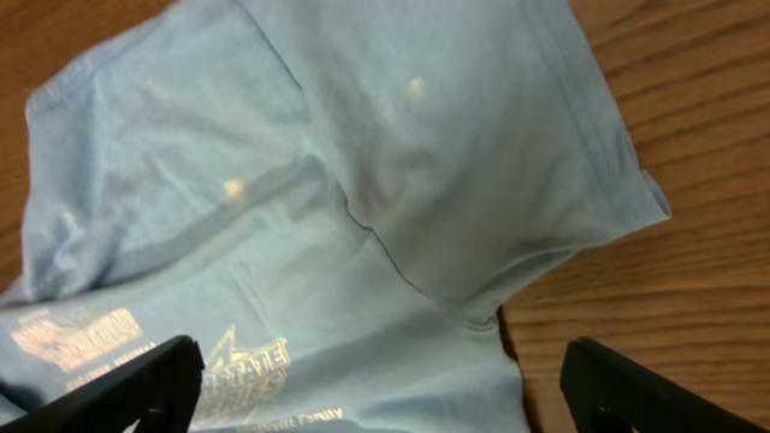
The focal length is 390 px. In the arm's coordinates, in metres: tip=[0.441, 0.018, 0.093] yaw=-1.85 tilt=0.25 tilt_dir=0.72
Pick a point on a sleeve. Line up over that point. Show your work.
Sleeve: at (474, 138)
Where the gripper would land: (426, 229)
Error right in the picture ≈ 0.019 m
Error up in the picture ≈ 0.043 m
Picture right, in the arm's axes = (cos(yaw), sin(yaw)) = (cos(-1.85), sin(-1.85)) = (-0.276, -0.961)
Picture up, in the arm's axes = (-sin(yaw), cos(yaw)) = (0.961, -0.276)
Move = error right · picture right + error up · picture up = 0.019 · (-0.276, -0.961) + 0.043 · (0.961, -0.276) = (0.036, -0.030) m
Target = tip + move = (0.441, 0.018) + (0.036, -0.030) = (0.477, -0.012) m
Length of the move = √(0.036² + (-0.030)²) = 0.047 m
Lined up already (within 0.02 m)? 0.047 ≥ 0.02, so no
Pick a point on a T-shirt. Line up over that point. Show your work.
T-shirt: at (325, 166)
Where the gripper would land: (426, 229)
Error right in the picture ≈ -0.051 m
Error up in the picture ≈ 0.028 m
Picture right, in the arm's axes = (cos(yaw), sin(yaw)) = (cos(-1.85), sin(-1.85)) = (-0.276, -0.961)
Picture up, in the arm's axes = (-sin(yaw), cos(yaw)) = (0.961, -0.276)
Move = error right · picture right + error up · picture up = -0.051 · (-0.276, -0.961) + 0.028 · (0.961, -0.276) = (0.041, 0.041) m
Target = tip + move = (0.441, 0.018) + (0.041, 0.041) = (0.482, 0.059) m
Length of the move = √(0.041² + 0.041²) = 0.058 m
Lined up already (within 0.02 m)? 0.058 ≥ 0.02, so no
